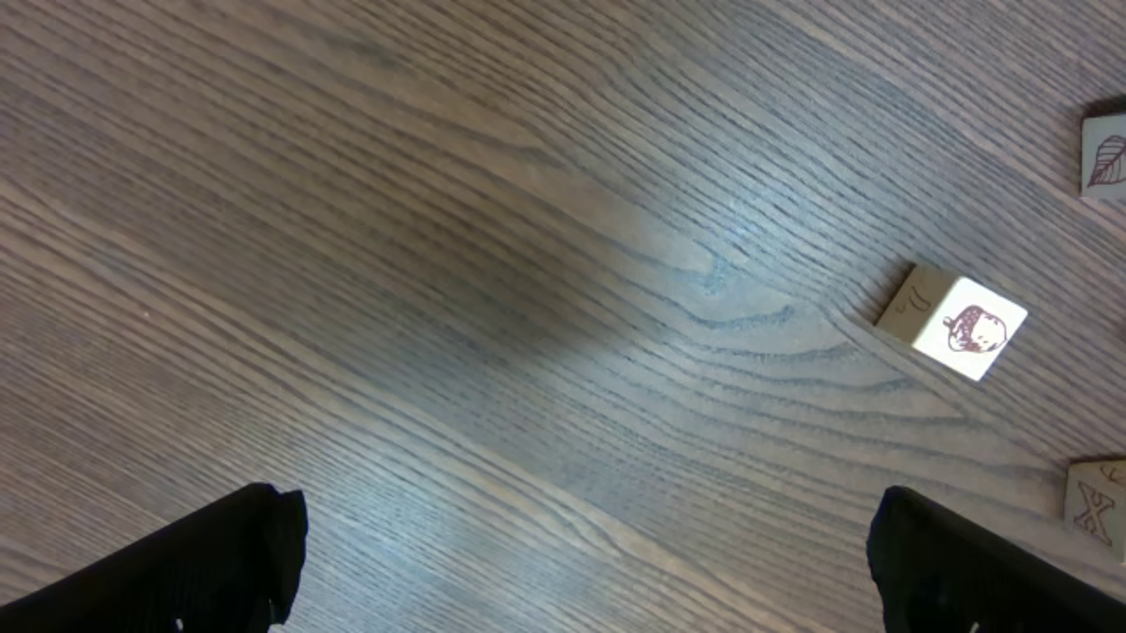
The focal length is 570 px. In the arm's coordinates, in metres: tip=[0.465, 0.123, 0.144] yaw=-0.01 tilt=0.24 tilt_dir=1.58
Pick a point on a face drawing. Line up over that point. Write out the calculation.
Face drawing: at (979, 334)
Where the gripper would land: (565, 323)
Gap right in the image ≈ 0.151 m
Gap up in the image ≈ 0.005 m
Image right, in the arm's axes = (cos(yaw), sin(yaw)) = (cos(-0.01), sin(-0.01)) = (1.000, -0.010)
Image up, in the arm's axes = (-sin(yaw), cos(yaw)) = (0.010, 1.000)
Move = gap right × image right + gap up × image up = 0.151 × (1.000, -0.010) + 0.005 × (0.010, 1.000) = (0.151, 0.003) m
New position = tip + move = (0.465, 0.123) + (0.151, 0.003) = (0.616, 0.126) m
Length of the move = √(0.151² + 0.003²) = 0.151 m
Already lined up (within 0.02 m)? 0.151 ≥ 0.02, so no
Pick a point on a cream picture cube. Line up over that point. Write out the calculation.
Cream picture cube: at (1100, 157)
Where the gripper would land: (565, 323)
Gap right in the image ≈ 0.199 m
Gap up in the image ≈ 0.069 m
Image right, in the arm's axes = (cos(yaw), sin(yaw)) = (cos(-0.01), sin(-0.01)) = (1.000, -0.010)
Image up, in the arm's axes = (-sin(yaw), cos(yaw)) = (0.010, 1.000)
Move = gap right × image right + gap up × image up = 0.199 × (1.000, -0.010) + 0.069 × (0.010, 1.000) = (0.200, 0.067) m
New position = tip + move = (0.465, 0.123) + (0.200, 0.067) = (0.665, 0.190) m
Length of the move = √(0.200² + 0.067²) = 0.211 m
Already lined up (within 0.02 m)? 0.211 ≥ 0.02, so no
